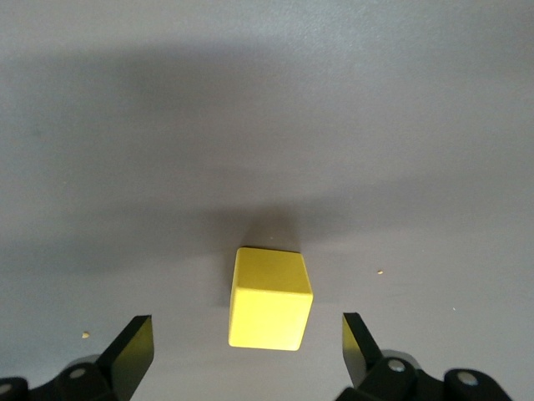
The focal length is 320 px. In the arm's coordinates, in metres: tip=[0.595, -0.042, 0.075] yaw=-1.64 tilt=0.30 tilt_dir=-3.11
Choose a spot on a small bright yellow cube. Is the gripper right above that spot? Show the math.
Small bright yellow cube: pixel (271, 288)
Spot straight below the gripper: (249, 239)
Offset right in the image ≈ 0.014 m
Offset up in the image ≈ -0.011 m
Image right, in the arm's axes = (cos(yaw), sin(yaw)) = (cos(-1.64), sin(-1.64)) = (-0.069, -0.998)
Image up, in the arm's axes = (-sin(yaw), cos(yaw)) = (0.998, -0.069)
Move = offset right × image right + offset up × image up = 0.014 × (-0.069, -0.998) + (-0.011) × (0.998, -0.069) = (-0.012, -0.013) m
Goal = tip + move = (0.595, -0.042) + (-0.012, -0.013) = (0.583, -0.055) m
Distance to move = √((-0.012)² + (-0.013)²) = 0.018 m
Lined up (within 0.02 m)? 0.018 < 0.02, so yes
